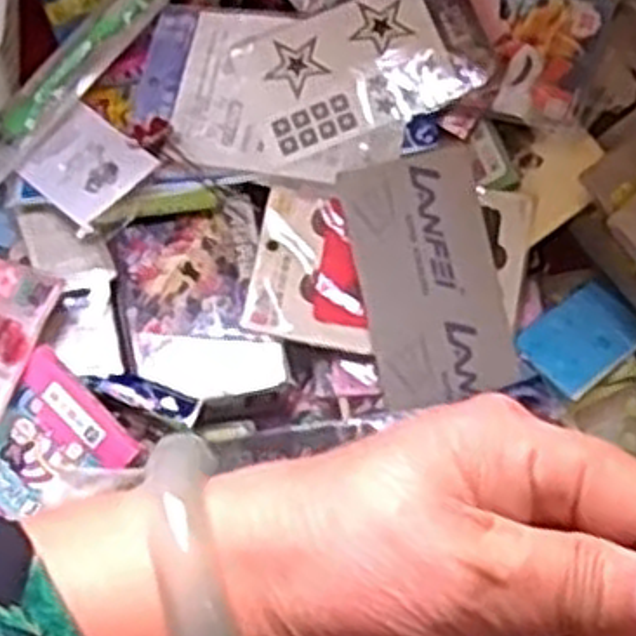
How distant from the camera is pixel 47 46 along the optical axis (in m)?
0.89

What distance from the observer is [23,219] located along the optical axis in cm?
81.4

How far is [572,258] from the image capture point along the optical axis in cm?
79.8

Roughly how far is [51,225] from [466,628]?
0.61 meters

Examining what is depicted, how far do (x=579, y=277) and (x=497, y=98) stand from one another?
0.14 m

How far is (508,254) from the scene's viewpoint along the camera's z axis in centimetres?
77.2

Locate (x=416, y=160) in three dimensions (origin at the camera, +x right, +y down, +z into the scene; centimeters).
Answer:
(6.6, -10.5, 76.6)

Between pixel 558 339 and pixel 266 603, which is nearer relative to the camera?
pixel 266 603

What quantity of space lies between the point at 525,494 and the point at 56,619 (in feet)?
0.35

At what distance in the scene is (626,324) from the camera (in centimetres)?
79.3

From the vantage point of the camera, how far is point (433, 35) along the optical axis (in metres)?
0.80

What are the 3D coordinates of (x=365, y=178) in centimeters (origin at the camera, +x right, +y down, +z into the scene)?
(3.1, -9.1, 75.1)

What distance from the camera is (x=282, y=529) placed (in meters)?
0.26

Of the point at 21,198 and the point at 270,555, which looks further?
the point at 21,198

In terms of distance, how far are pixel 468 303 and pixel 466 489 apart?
496 millimetres

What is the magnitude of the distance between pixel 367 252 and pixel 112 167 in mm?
192

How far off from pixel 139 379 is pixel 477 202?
0.25 m

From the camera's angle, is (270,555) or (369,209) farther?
(369,209)

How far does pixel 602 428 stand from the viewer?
75.2 cm

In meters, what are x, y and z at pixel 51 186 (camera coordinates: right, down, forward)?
(-0.182, -0.090, 0.812)

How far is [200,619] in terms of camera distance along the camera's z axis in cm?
26.0
